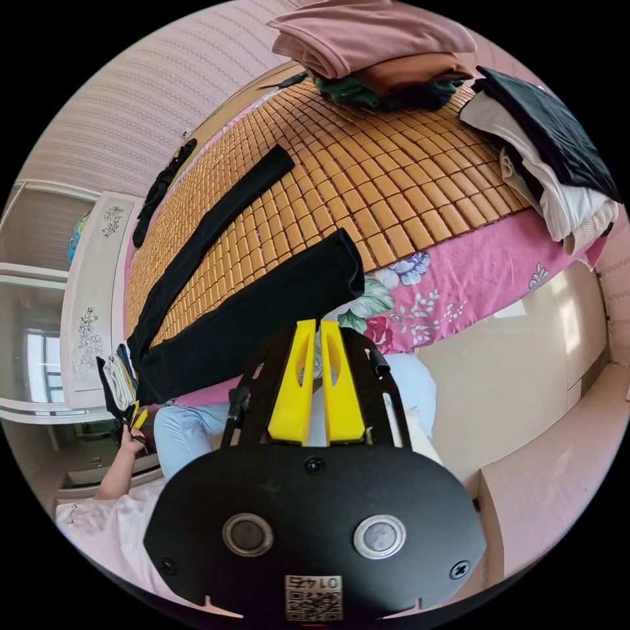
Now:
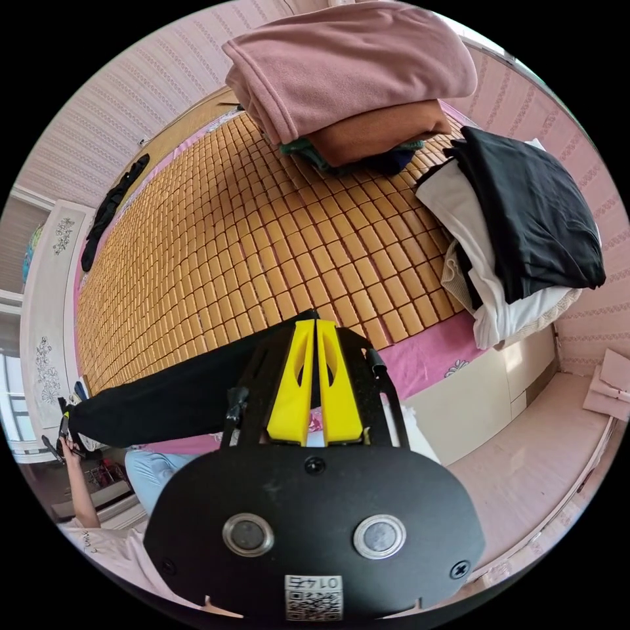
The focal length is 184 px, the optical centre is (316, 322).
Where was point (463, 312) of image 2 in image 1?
[530, 208]
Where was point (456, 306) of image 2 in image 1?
[522, 201]
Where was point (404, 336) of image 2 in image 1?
[482, 223]
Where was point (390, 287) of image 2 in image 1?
[457, 180]
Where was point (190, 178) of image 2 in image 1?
[245, 139]
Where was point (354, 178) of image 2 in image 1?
[403, 112]
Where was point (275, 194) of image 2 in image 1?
[332, 128]
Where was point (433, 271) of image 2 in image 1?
[492, 170]
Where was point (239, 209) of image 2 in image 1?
[298, 144]
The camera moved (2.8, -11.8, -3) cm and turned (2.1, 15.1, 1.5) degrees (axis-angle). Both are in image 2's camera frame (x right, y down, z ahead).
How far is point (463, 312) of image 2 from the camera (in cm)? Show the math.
Match in image 1: (530, 208)
Lens distortion: too large to triangulate
Depth by eye ≈ 18.3 cm
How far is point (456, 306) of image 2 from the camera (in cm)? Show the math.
Match in image 1: (522, 201)
Lens distortion: too large to triangulate
Depth by eye ≈ 18.3 cm
